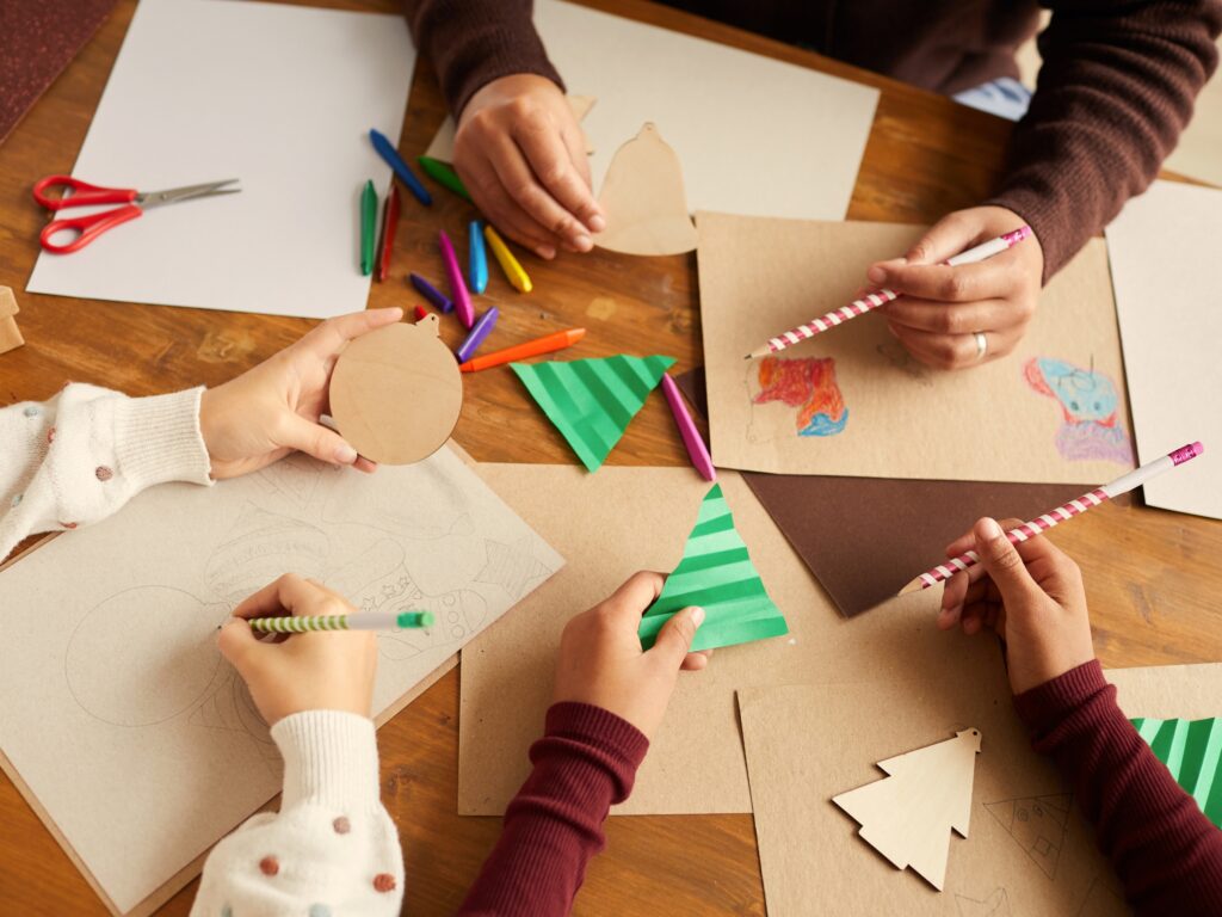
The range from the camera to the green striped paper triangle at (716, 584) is 34.2 in.
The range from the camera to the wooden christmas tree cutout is 32.7 in.
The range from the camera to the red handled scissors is 37.7 in.
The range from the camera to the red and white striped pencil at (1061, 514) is 35.1 in.
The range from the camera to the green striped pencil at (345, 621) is 29.7 in.
